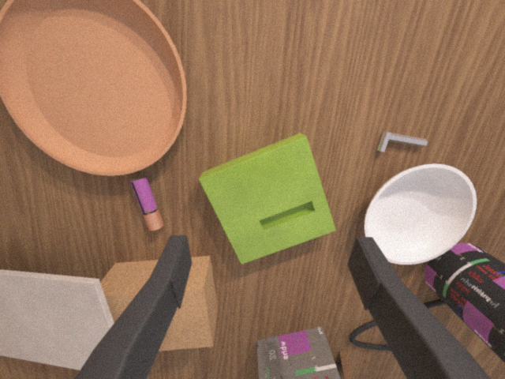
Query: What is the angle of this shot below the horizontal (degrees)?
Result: 70°
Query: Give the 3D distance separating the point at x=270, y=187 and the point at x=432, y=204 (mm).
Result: 167 mm
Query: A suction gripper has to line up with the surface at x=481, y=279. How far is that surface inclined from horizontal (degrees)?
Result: 90°
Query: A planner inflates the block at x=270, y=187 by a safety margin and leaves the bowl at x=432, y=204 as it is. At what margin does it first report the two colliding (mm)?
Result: 25 mm
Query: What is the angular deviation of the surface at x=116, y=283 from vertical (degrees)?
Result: 0°
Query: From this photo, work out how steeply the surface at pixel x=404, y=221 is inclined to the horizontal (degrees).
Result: 0°
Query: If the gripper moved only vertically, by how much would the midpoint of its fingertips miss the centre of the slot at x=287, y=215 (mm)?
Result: 33 mm
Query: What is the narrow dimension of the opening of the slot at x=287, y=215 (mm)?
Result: 11 mm
